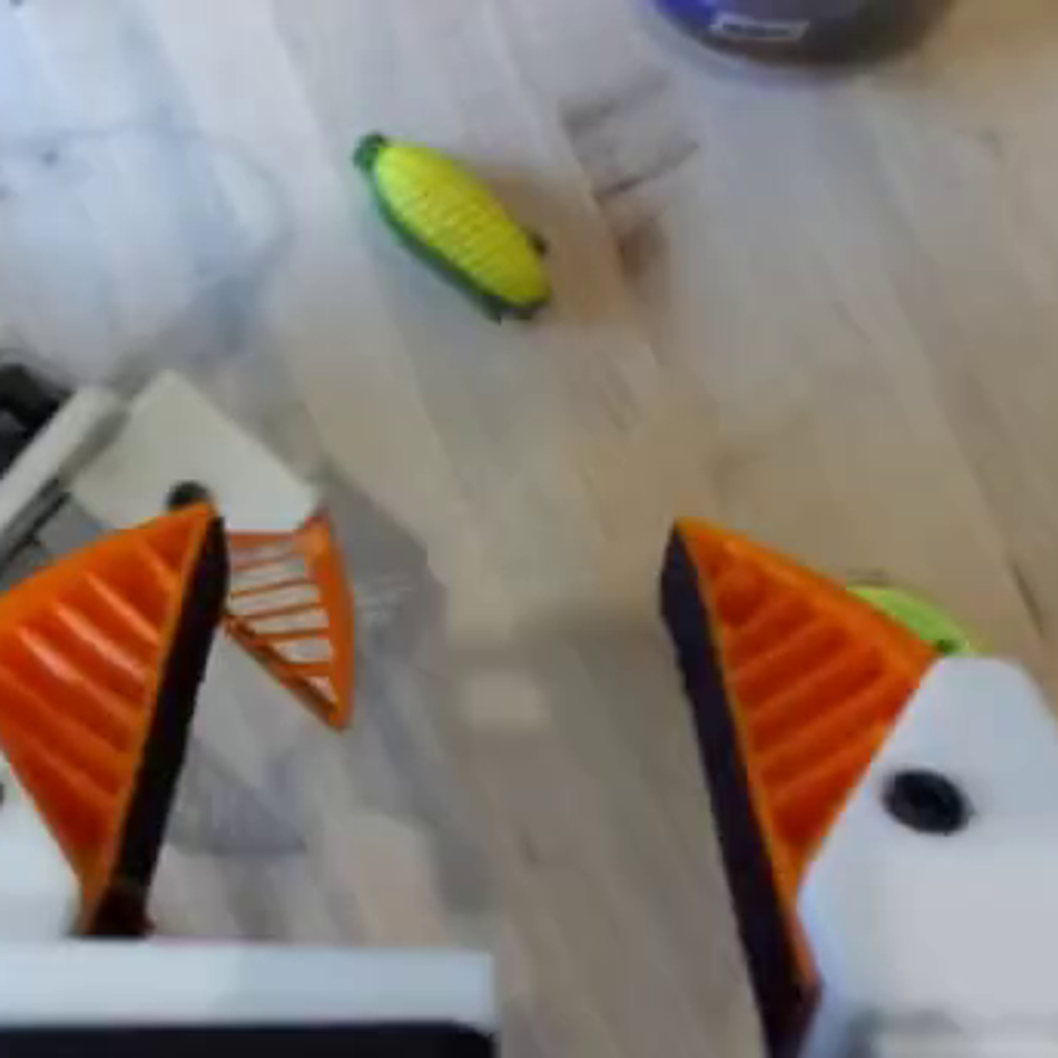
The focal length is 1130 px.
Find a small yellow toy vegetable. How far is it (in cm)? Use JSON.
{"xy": [447, 216], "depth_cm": 43.6}
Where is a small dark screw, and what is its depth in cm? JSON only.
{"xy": [927, 801], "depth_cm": 12.8}
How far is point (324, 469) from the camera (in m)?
0.466
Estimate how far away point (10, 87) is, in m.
0.493
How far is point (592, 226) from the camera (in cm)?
46.1
